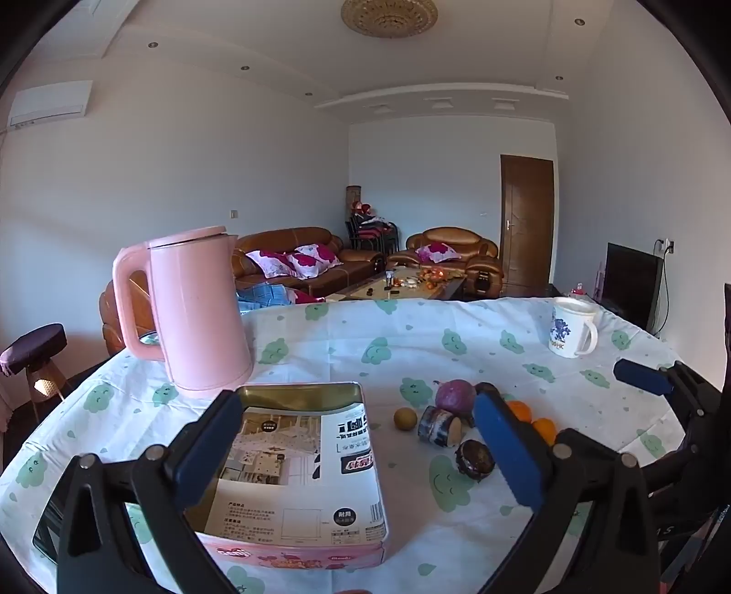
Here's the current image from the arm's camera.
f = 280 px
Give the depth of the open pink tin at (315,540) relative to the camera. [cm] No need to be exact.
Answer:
17 cm
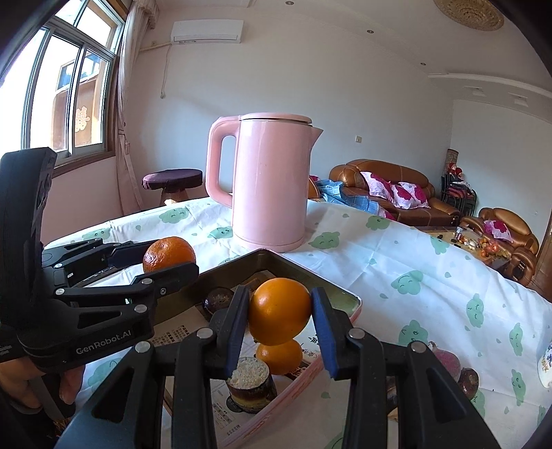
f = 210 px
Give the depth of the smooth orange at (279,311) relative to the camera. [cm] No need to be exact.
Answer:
10 cm
